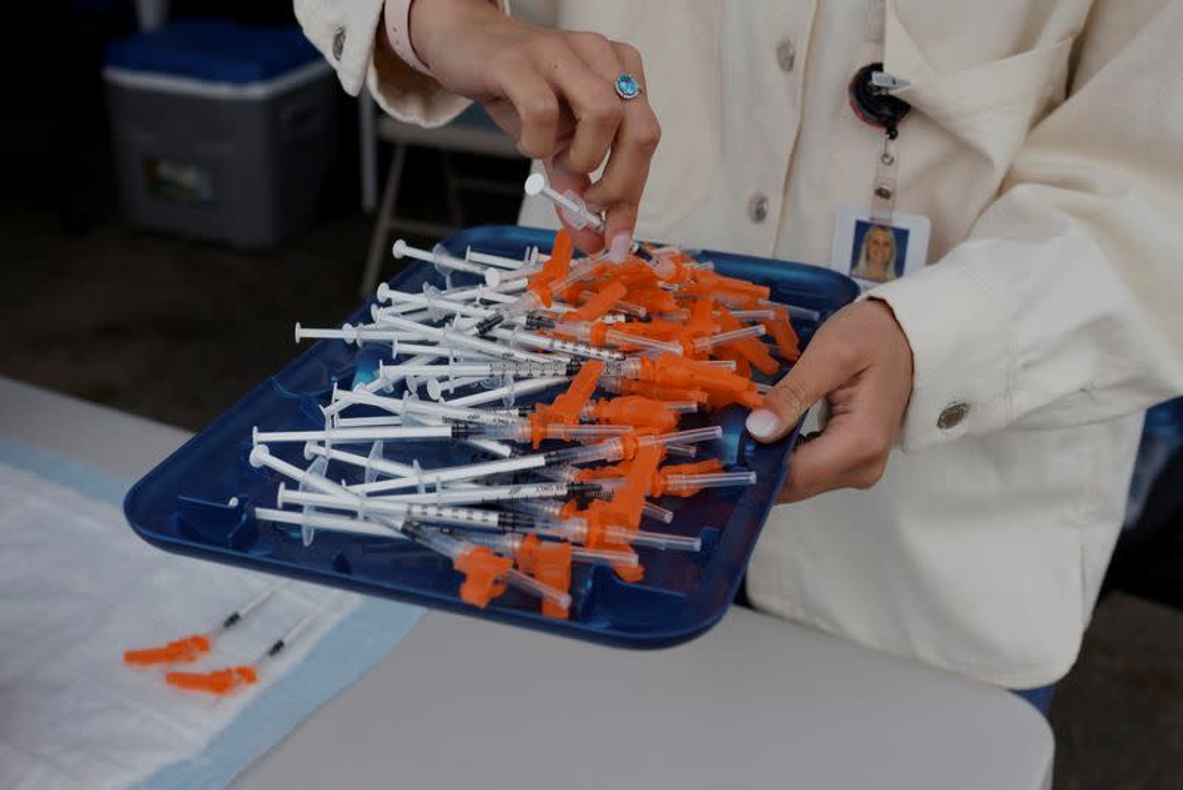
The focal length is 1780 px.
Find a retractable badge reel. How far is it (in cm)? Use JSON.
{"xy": [877, 221], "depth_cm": 102.5}
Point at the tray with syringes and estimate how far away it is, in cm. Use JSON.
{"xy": [515, 440], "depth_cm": 88.1}
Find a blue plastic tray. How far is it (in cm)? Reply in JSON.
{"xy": [420, 576], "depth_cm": 78.7}
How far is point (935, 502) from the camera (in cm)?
105.6
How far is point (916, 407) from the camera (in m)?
0.913
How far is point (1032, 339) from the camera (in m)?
0.915
